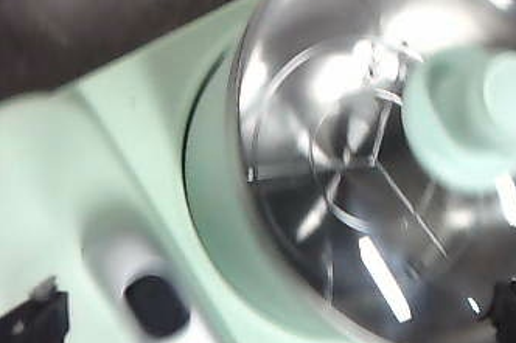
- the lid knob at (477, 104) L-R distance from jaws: 5.8cm to the right
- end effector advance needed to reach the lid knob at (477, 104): 9.8cm
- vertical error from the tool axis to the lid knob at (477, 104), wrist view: 0.6cm up
